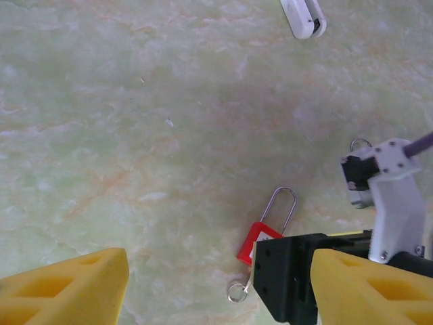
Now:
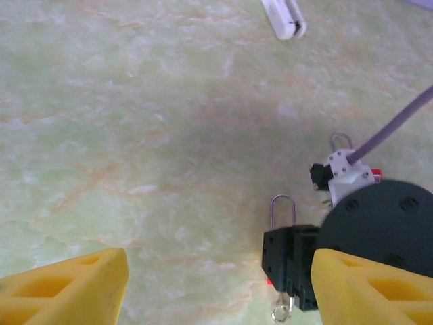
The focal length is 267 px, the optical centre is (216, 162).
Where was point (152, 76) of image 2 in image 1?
[164, 81]
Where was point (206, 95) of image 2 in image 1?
[218, 99]
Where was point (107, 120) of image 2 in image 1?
[118, 127]
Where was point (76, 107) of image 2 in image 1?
[88, 114]
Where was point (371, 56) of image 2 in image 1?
[398, 53]
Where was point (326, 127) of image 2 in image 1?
[345, 132]
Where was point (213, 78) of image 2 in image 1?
[226, 81]
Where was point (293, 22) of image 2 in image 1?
[312, 21]
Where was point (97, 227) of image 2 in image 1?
[106, 234]
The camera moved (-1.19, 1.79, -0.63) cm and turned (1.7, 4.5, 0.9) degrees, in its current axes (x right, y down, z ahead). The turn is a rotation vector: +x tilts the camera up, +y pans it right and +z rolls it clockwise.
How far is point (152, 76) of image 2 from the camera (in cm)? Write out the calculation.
Match in image 1: (164, 81)
Lens distortion: small
With the camera's turn undone = (164, 81) rotated by (-1.7, -4.5, -0.9) degrees = (141, 89)
Shift in y = 89 - 76 = 13 px
Pixels from centre = 89 - 162 = -73 px
Depth = (focal length * move down - pixels from centre * move ahead) / shift = (267 * 1.79 - (-73) * (-0.63)) / 13 = (477.93 - 45.99) / 13 = 431.94 / 13 = 33.2 cm
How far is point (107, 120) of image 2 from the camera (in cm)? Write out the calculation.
Match in image 1: (118, 127)
Lens distortion: small
With the camera's turn undone = (118, 127) rotated by (-1.7, -4.5, -0.9) degrees = (93, 136)
Shift in y = 136 - 120 = 16 px
Pixels from centre = 136 - 162 = -26 px
Depth = (focal length * move down - pixels from centre * move ahead) / shift = (267 * 1.79 - (-26) * (-0.63)) / 16 = (477.93 - 16.38) / 16 = 461.55 / 16 = 28.8 cm
